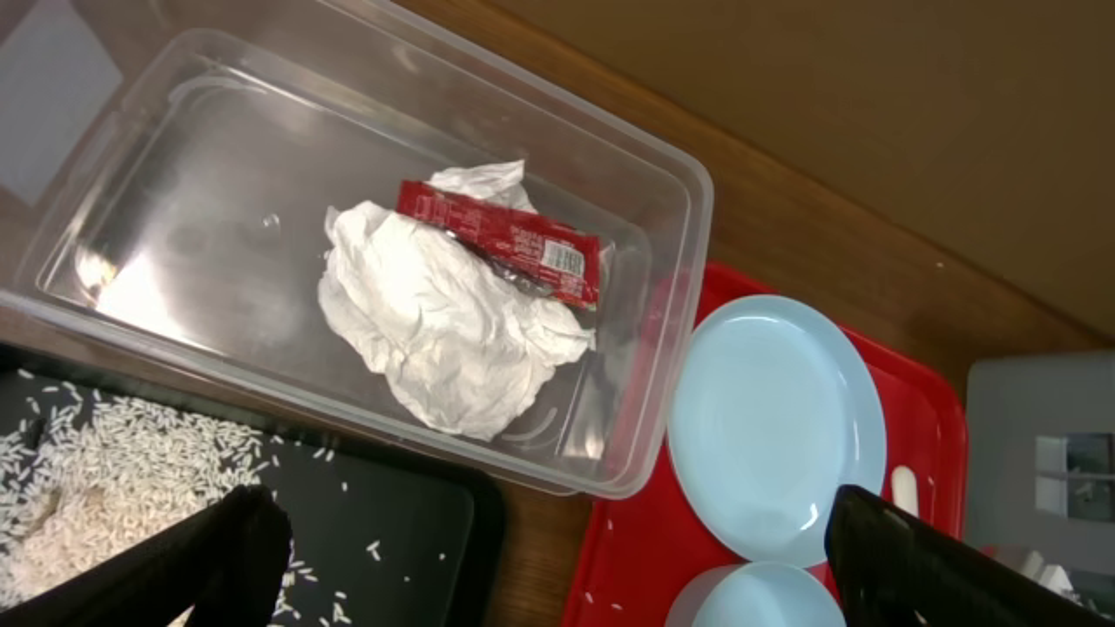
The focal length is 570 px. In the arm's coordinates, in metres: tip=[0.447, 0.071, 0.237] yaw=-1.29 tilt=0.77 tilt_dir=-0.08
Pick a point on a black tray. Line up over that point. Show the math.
Black tray: pixel (420, 504)
Where the gripper would land: (416, 478)
Error right in the picture ≈ 0.003 m
Error up in the picture ≈ -0.013 m
Picture right, in the arm's axes = (cos(yaw), sin(yaw)) = (cos(-1.29), sin(-1.29)) = (0.277, -0.961)
Picture up, in the arm's axes = (-sin(yaw), cos(yaw)) = (0.961, 0.277)
Move = error right · picture right + error up · picture up = 0.003 · (0.277, -0.961) + (-0.013) · (0.961, 0.277) = (-0.012, -0.006) m
Goal = tip + move = (0.447, 0.071) + (-0.012, -0.006) = (0.435, 0.065) m
Length of the move = √((-0.012)² + (-0.006)²) = 0.013 m
Already lined up (within 0.02 m)? 0.013 < 0.02, so yes
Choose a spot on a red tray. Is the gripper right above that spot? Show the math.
Red tray: pixel (648, 549)
Where the gripper would land: (416, 478)
Error right in the picture ≈ 0.146 m
Error up in the picture ≈ -0.043 m
Picture right, in the arm's axes = (cos(yaw), sin(yaw)) = (cos(-1.29), sin(-1.29)) = (0.277, -0.961)
Picture up, in the arm's axes = (-sin(yaw), cos(yaw)) = (0.961, 0.277)
Move = error right · picture right + error up · picture up = 0.146 · (0.277, -0.961) + (-0.043) · (0.961, 0.277) = (-0.001, -0.152) m
Goal = tip + move = (0.447, 0.071) + (-0.001, -0.152) = (0.446, -0.081) m
Length of the move = √((-0.001)² + (-0.152)²) = 0.152 m
Lined up (within 0.02 m)? 0.152 ≥ 0.02, so no
